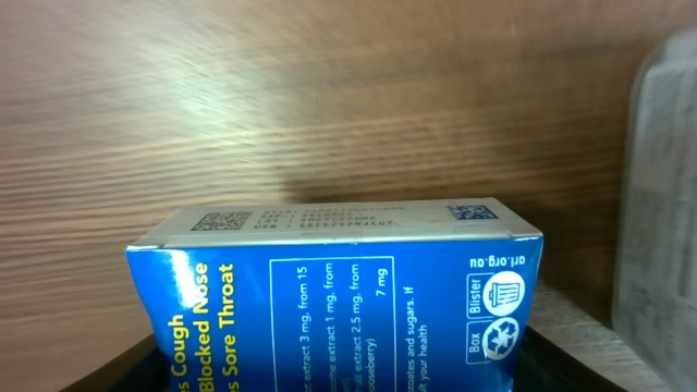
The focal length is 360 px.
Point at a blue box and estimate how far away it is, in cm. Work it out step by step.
Location: (342, 297)
Opposite edges: (139, 295), (532, 295)
Span in the image = 532 - 139 = 393 px
Physical span: about 7.9 cm
Depth = focal length * physical span / span in the image = 360 * 7.9 / 393 = 7.2 cm
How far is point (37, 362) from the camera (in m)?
0.16
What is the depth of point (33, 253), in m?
0.15
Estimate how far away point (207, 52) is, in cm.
12.4
